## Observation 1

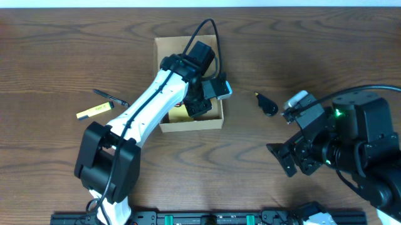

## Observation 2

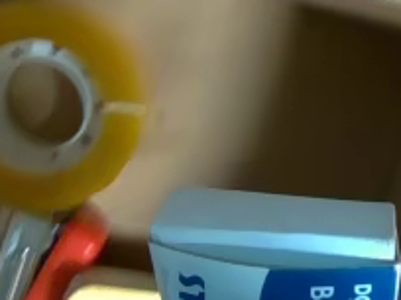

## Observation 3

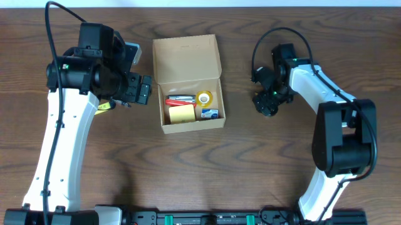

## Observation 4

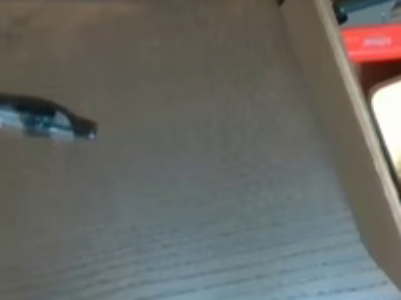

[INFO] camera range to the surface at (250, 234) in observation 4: 324 mm
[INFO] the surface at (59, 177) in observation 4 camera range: 323 mm
